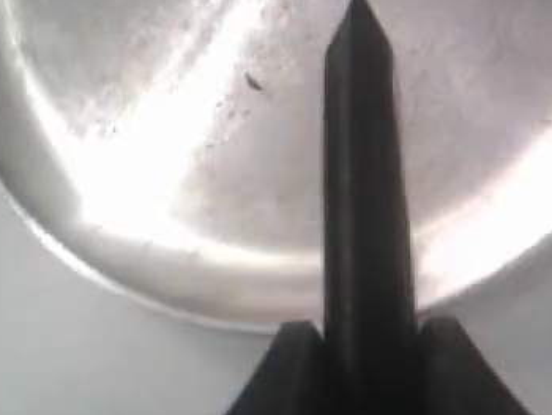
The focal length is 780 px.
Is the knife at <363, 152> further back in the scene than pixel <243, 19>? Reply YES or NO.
NO
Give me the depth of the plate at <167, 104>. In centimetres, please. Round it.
27 centimetres from the camera.
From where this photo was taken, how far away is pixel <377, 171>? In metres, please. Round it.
It's about 0.12 metres away.
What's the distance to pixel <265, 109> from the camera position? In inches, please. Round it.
About 10 inches.
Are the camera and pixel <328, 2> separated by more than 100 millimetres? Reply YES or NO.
YES
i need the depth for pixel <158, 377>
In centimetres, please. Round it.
27 centimetres.
